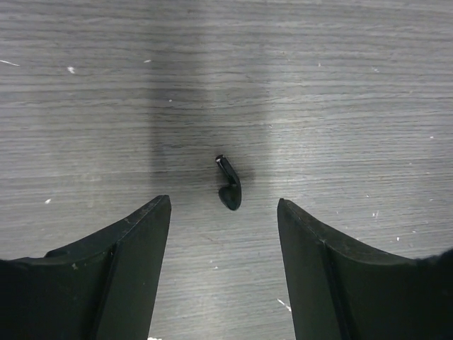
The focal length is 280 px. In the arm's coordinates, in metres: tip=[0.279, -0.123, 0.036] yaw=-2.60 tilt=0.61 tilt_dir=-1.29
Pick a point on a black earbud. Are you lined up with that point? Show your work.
Black earbud: pixel (230, 194)
Spot straight below the gripper: (217, 190)
Offset right in the picture ~ 0.007 m
Offset up in the picture ~ -0.002 m
Picture right, in the arm's axes = (cos(yaw), sin(yaw)) = (cos(-2.60), sin(-2.60)) = (-0.857, -0.516)
Picture up, in the arm's axes = (-sin(yaw), cos(yaw)) = (0.516, -0.857)
Move = offset right * picture right + offset up * picture up = 0.007 * (-0.857, -0.516) + (-0.002) * (0.516, -0.857) = (-0.007, -0.002) m
Target = tip + move = (0.279, -0.123) + (-0.007, -0.002) = (0.272, -0.125) m
Distance to move = sqrt((-0.007)**2 + (-0.002)**2) = 0.007 m
Lined up (within 0.02 m)? 0.007 < 0.02, so yes
